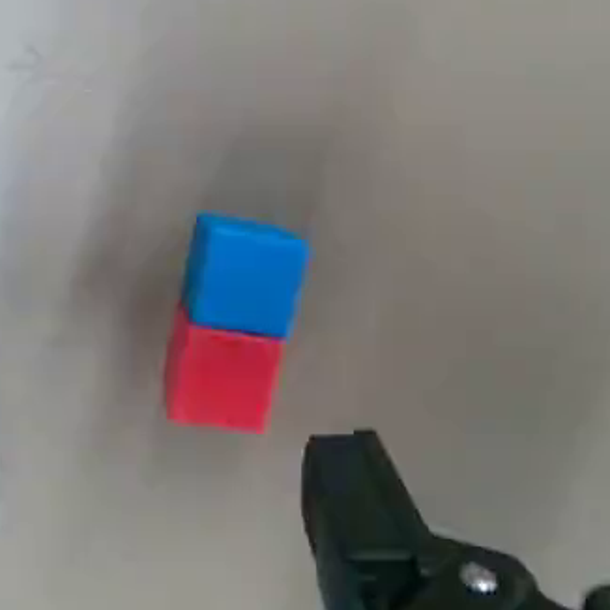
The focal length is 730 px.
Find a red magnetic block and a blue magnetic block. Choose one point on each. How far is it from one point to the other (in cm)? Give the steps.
Red magnetic block: at (219, 382), depth ~ 24.8 cm
Blue magnetic block: at (244, 274), depth ~ 24.9 cm
Difference in the image plane ~ 3.8 cm
Depth difference = 24.9 - 24.8 = 0.1 cm
Straight-line distance = sqrt(difference in the image plane**2 + depth difference**2) = sqrt(3.8**2 + 0.1**2) = 3.8 cm
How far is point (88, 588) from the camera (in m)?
0.29
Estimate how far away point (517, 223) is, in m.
0.30
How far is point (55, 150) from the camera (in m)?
0.27
